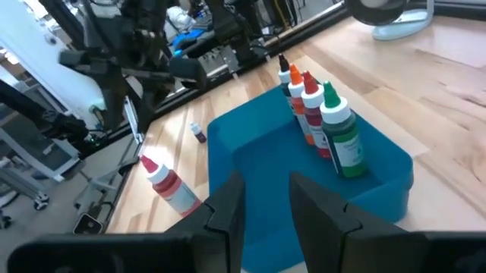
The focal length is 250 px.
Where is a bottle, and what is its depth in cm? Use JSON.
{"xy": [169, 186], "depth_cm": 32.3}
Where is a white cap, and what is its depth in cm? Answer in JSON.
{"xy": [335, 114], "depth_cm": 23.8}
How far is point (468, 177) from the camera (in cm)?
23.2
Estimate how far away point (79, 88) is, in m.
3.635
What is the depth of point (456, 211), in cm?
21.6
